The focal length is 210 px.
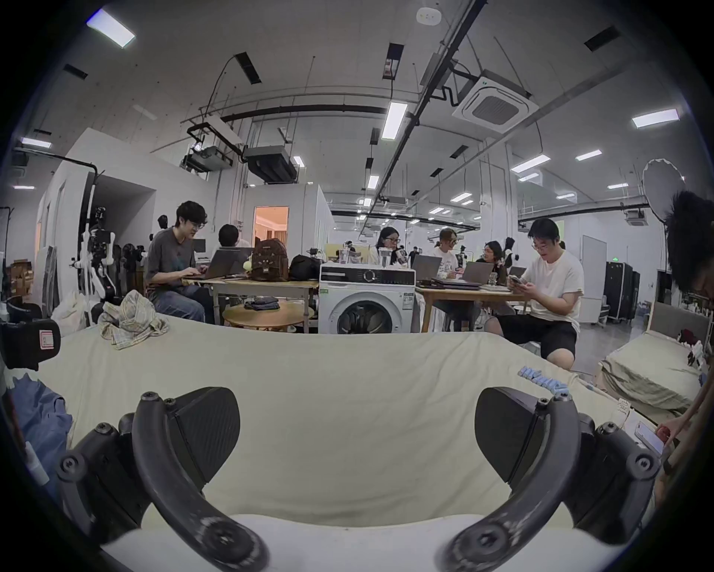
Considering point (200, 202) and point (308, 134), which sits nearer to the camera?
point (200, 202)

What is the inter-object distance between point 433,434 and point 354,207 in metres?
7.780

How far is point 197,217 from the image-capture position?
121.6 cm

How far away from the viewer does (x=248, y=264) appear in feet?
3.844

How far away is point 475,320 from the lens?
6.391 ft

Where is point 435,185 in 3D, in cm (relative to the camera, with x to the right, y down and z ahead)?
(300.2, -384.1, 716.3)

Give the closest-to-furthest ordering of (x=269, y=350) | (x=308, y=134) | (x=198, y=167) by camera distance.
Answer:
1. (x=269, y=350)
2. (x=198, y=167)
3. (x=308, y=134)

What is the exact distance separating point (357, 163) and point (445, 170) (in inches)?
130.47

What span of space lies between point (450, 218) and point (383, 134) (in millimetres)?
4946

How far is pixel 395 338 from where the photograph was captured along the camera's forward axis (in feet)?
2.804

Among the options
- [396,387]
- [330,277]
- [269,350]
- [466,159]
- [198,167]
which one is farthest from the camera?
[466,159]

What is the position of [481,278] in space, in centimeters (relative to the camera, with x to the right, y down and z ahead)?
(106.3, -6.4, 160.6)

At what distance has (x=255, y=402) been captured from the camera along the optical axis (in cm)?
38.1

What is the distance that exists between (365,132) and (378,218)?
10.133ft

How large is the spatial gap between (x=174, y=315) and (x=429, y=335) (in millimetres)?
1570

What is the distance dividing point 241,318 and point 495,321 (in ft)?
5.979

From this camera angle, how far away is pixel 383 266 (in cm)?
128.2

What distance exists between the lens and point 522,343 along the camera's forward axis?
1.103m

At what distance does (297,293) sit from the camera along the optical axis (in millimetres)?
1364

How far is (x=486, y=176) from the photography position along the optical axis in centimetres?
515.6

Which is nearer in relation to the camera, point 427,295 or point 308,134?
point 427,295

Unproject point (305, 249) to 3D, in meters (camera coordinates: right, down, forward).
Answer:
(-1.473, -1.047, 5.900)

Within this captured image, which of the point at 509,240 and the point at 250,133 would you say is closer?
the point at 509,240
